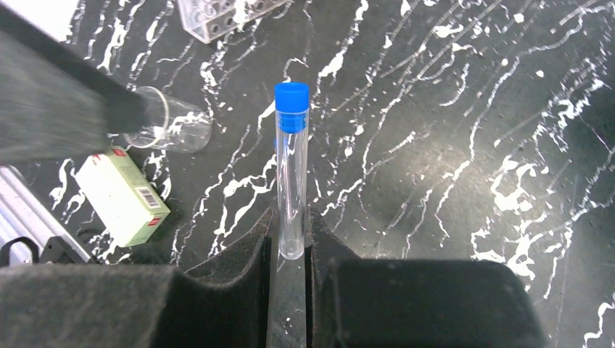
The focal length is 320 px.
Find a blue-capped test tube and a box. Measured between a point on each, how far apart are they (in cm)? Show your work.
Blue-capped test tube: pixel (291, 92), depth ≈ 11.2 cm
Box: pixel (129, 206), depth ≈ 34.0 cm
Offset in the image plane ≈ 19.8 cm
Depth offset = 34.0 - 11.2 = 22.8 cm
Distance = √(offset in the image plane² + depth offset²) = √(19.8² + 22.8²) = 30.2 cm
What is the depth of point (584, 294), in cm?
22.8
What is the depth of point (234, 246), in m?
0.094
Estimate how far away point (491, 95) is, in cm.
25.4
